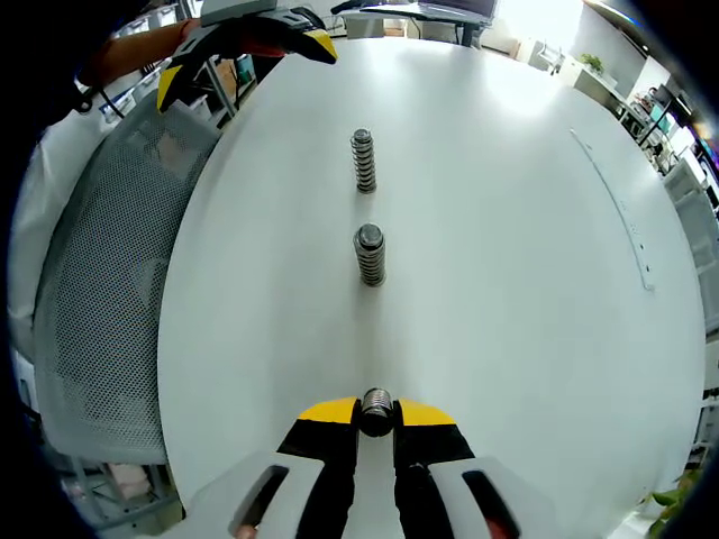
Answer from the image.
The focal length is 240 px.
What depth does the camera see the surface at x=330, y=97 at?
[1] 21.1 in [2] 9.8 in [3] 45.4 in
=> [2]
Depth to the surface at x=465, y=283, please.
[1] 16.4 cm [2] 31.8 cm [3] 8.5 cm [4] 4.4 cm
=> [1]
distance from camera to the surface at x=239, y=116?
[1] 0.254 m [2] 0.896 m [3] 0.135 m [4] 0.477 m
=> [1]
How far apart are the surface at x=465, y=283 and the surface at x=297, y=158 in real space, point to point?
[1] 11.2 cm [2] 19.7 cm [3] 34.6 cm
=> [2]
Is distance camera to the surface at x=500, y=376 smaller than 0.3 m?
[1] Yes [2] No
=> [1]
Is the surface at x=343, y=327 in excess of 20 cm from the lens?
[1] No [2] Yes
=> [1]
